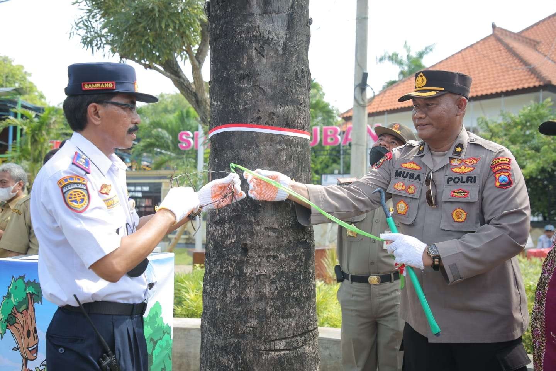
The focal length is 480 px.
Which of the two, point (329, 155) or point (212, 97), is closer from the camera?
point (212, 97)

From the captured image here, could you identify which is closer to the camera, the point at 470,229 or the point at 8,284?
the point at 470,229

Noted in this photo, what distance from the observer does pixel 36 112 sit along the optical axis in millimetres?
21906

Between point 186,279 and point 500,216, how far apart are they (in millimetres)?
5356

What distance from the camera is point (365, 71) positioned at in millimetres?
7031

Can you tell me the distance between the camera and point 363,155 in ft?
23.5

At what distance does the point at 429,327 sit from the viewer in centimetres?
254

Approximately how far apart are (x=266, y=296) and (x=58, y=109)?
14898 mm

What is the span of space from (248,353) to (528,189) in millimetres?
15283

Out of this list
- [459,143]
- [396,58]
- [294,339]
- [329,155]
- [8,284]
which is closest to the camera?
[294,339]

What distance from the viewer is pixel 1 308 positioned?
11.6ft

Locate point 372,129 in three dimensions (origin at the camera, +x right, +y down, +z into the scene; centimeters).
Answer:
(352, -208, 1805)

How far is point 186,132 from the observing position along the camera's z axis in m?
20.2

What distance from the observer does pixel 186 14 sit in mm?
6703

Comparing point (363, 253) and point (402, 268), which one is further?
point (363, 253)

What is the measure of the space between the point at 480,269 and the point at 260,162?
1194mm

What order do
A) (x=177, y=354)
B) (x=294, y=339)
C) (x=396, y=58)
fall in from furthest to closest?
(x=396, y=58)
(x=177, y=354)
(x=294, y=339)

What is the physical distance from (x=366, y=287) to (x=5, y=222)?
4.02m

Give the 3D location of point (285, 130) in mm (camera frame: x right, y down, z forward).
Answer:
(35, -268, 2359)

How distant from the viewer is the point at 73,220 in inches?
70.1

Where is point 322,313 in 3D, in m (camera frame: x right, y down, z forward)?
(0.49, 1.42, 5.38)

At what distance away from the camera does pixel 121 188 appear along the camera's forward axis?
2178 mm

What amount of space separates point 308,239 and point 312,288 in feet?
0.81
